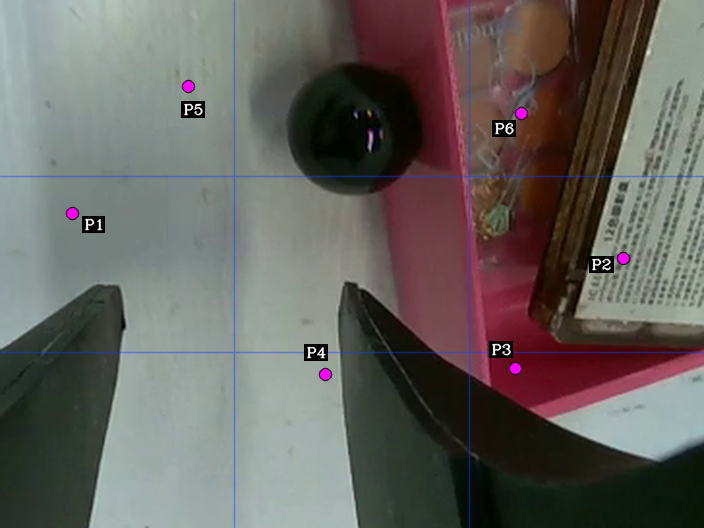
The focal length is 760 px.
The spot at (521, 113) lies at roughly 203 mm from the camera.
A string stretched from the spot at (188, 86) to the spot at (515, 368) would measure 116 mm.
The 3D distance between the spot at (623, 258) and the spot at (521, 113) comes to 45 mm.
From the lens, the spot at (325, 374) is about 222 mm away.
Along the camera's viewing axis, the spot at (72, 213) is 177 mm out.
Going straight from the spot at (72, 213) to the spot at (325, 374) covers 87 mm.
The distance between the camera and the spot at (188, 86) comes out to 179 mm.
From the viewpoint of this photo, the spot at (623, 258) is 192 mm away.
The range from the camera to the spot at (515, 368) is 216 mm.
